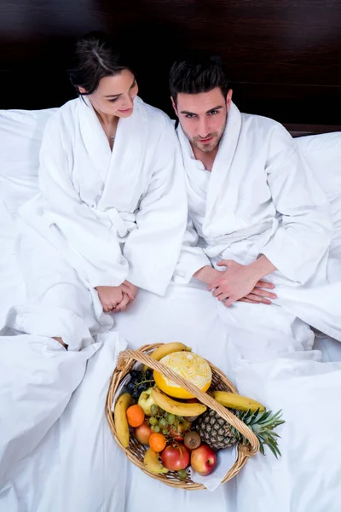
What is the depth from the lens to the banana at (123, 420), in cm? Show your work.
Edges: (127, 392), (123, 447)
Physical size across the line of sight ≈ 15.8 cm
Size in the image = √((127 - 123)² + (447 - 392)²) = 55 px
Focal length ≈ 520 px
Depth = focal length × physical size / size in the image = 520 × 15.8 / 55 = 149.4 cm
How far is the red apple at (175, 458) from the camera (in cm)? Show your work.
Edges: (160, 457), (189, 457)
Physical size across the line of sight ≈ 8.0 cm
Size in the image = 189 - 160 = 29 px
Depth = focal length × physical size / size in the image = 520 × 8.0 / 29 = 143.4 cm
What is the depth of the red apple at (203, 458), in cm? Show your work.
Edges: (203, 444), (203, 476)
Physical size across the line of sight ≈ 8.7 cm
Size in the image = 476 - 444 = 32 px
Depth = focal length × physical size / size in the image = 520 × 8.7 / 32 = 141.4 cm
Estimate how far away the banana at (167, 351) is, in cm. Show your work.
Edges: (149, 356), (185, 344)
Physical size across the line of sight ≈ 11.3 cm
Size in the image = √((185 - 149)² + (356 - 344)²) = 38 px
Depth = focal length × physical size / size in the image = 520 × 11.3 / 38 = 154.6 cm
